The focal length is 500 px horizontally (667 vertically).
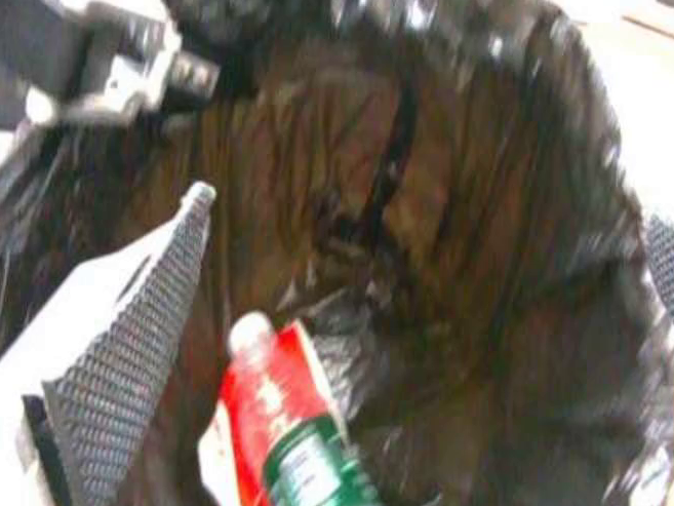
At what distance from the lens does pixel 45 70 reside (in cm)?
19.3

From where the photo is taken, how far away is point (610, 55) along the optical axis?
2.136 feet

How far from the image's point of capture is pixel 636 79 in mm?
622

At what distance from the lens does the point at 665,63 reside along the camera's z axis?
0.587m
